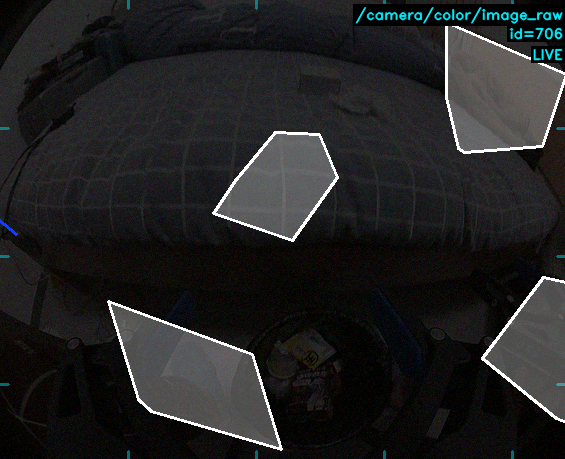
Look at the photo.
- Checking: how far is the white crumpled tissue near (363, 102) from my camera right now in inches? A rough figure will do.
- Approximately 11 inches.
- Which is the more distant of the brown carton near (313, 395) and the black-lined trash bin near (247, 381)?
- The more distant is the brown carton.
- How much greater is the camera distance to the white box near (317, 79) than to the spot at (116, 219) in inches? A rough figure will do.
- By about 4 inches.
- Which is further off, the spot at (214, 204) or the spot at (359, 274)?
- The spot at (359, 274), by depth.
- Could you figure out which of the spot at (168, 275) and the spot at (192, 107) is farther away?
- The spot at (168, 275) is the farther one.
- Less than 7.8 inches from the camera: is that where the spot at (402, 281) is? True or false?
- False
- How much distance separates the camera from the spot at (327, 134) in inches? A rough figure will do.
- 9 inches, roughly.
